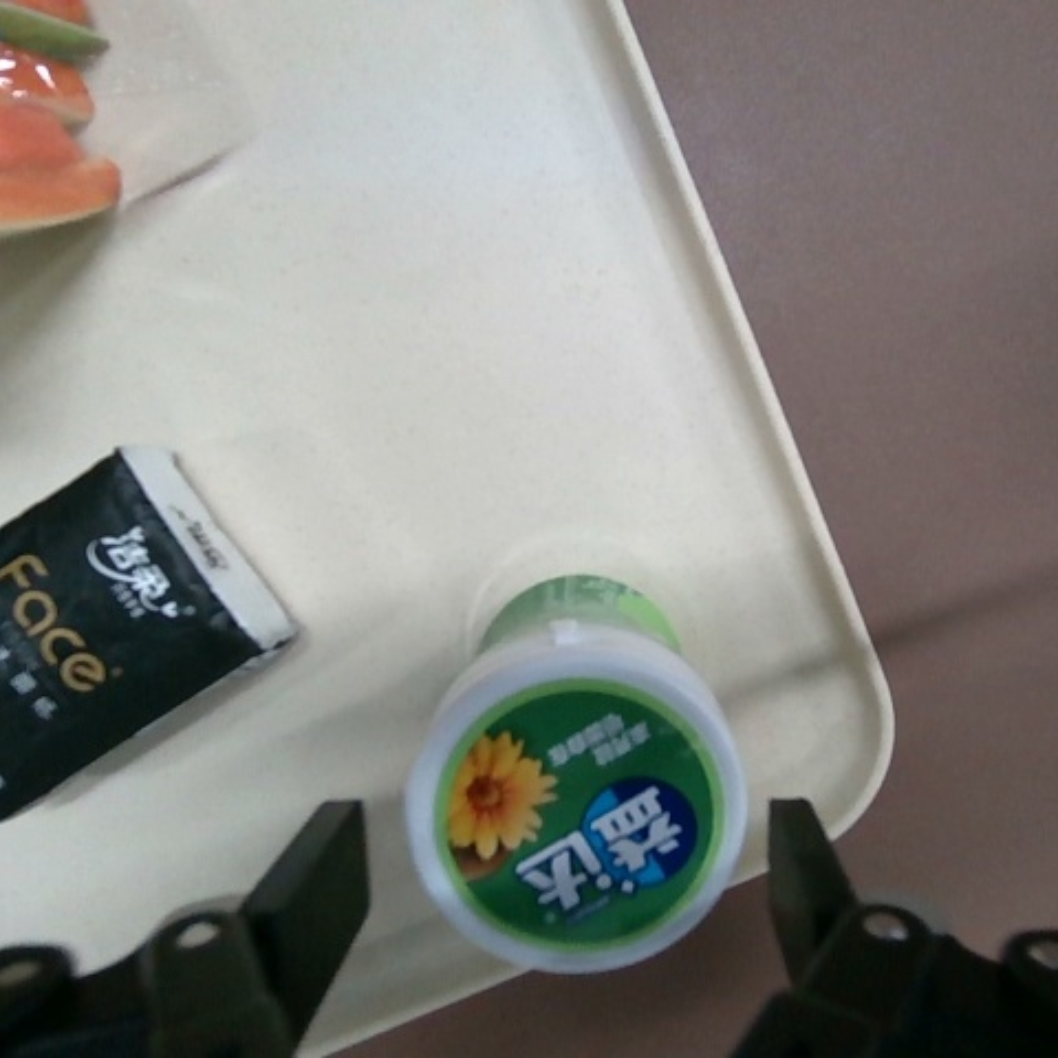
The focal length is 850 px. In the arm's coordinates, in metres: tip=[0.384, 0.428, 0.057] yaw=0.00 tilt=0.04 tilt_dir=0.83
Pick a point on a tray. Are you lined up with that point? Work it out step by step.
Tray: pixel (433, 340)
Spot straight below the gripper: (573, 822)
Offset right in the picture ≈ -0.033 m
Offset up in the picture ≈ 0.094 m
Picture right, in the arm's axes = (cos(yaw), sin(yaw)) = (cos(0.00), sin(0.00)) = (1.000, 0.000)
Picture up, in the arm's axes = (-sin(yaw), cos(yaw)) = (0.000, 1.000)
Move = offset right × picture right + offset up × picture up = -0.033 × (1.000, 0.000) + 0.094 × (0.000, 1.000) = (-0.033, 0.094) m
Goal = tip + move = (0.384, 0.428) + (-0.033, 0.094) = (0.351, 0.522) m
Distance to move = √((-0.033)² + 0.094²) = 0.100 m
Lined up (within 0.02 m)? 0.100 ≥ 0.02, so no
